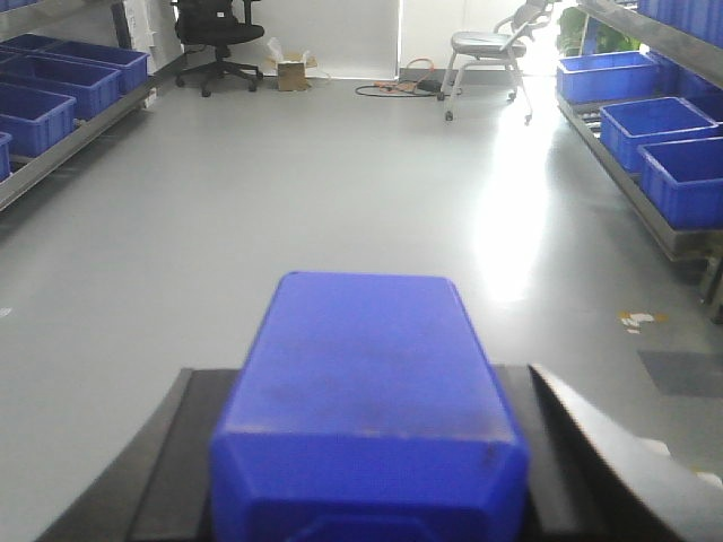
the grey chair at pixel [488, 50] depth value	3.25 meters.
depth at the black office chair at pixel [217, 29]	3.73 meters.
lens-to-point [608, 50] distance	3.59 meters.
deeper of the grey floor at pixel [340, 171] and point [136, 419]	The grey floor at pixel [340, 171].
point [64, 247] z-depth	2.11 meters.
